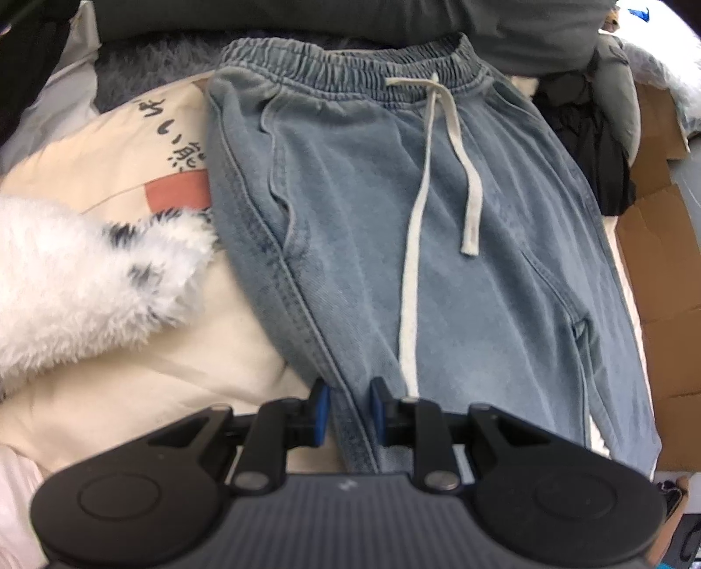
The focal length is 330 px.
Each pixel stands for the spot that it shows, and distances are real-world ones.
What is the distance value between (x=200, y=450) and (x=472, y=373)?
0.659ft

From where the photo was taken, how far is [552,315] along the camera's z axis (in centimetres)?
27.0

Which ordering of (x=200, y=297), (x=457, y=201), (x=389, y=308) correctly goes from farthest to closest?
1. (x=457, y=201)
2. (x=389, y=308)
3. (x=200, y=297)

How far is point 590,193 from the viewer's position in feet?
1.195

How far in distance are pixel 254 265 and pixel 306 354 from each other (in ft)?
0.166

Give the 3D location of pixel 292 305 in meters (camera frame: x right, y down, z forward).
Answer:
(-0.026, 0.001, 0.149)

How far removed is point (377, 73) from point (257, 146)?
0.470 ft

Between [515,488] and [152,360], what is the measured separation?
0.154 metres

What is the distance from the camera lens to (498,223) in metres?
0.266

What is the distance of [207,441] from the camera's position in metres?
0.071

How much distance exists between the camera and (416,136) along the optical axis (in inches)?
9.48

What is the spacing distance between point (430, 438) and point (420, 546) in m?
0.037

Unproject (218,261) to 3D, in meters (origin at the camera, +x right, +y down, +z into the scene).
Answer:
(-0.069, -0.022, 0.161)

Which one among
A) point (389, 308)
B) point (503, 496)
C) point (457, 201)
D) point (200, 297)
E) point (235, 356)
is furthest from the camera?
point (457, 201)

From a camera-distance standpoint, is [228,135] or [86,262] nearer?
[86,262]

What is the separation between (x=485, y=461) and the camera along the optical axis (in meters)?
0.071

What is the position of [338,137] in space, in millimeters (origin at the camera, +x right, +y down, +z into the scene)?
(-8, -121, 215)

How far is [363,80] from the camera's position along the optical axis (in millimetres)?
218

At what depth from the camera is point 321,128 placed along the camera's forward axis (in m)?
0.211

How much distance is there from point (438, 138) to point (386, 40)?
6.30 inches

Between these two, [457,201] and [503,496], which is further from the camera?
[457,201]

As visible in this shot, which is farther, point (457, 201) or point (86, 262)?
point (457, 201)

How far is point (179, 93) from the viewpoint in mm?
164
